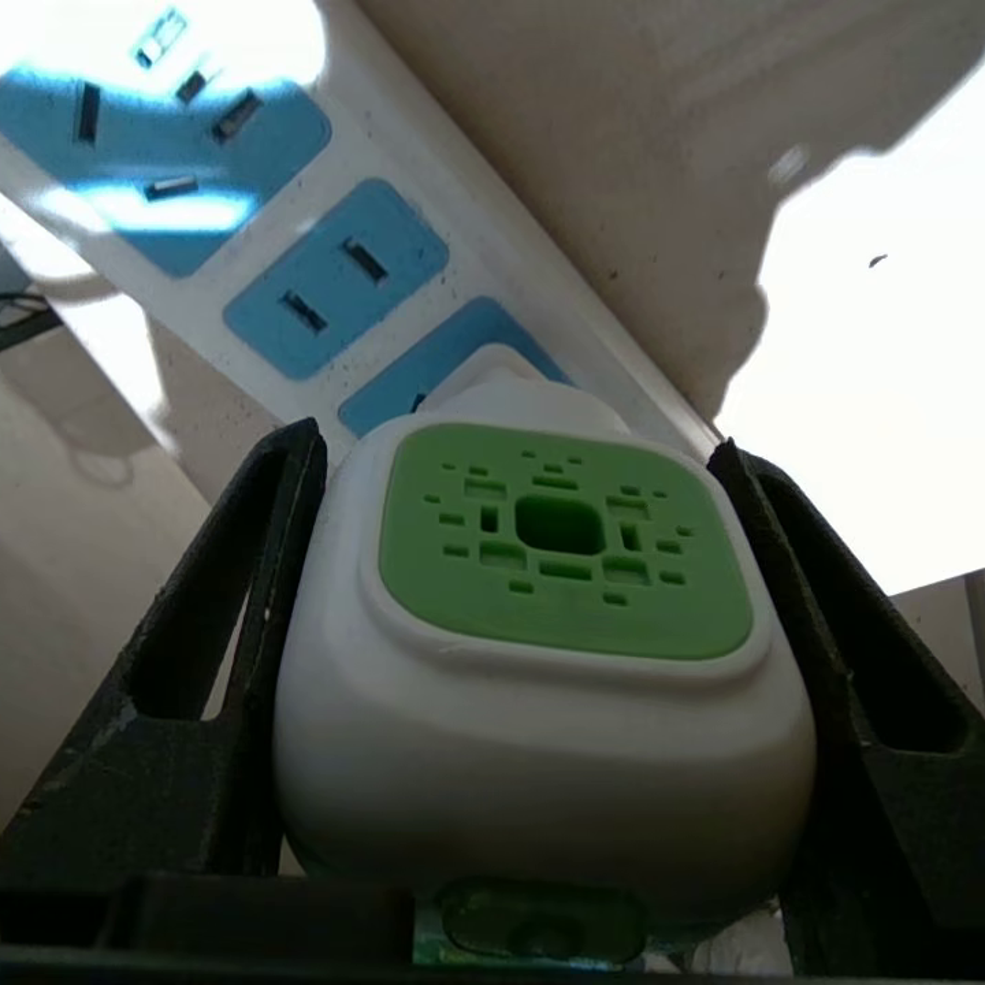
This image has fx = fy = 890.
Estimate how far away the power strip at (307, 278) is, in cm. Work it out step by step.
Physical size ~ 7.1 cm
Opposite edges: (228, 375), (444, 113)
Apparent size = sqrt((444 - 228)**2 + (375 - 113)**2) = 340 px
Distance = focal length * physical size / apparent size = 890 * 7.1 / 340 = 18.6 cm
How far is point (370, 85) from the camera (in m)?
0.17
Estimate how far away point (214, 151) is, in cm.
17.0
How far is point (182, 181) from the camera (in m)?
0.17
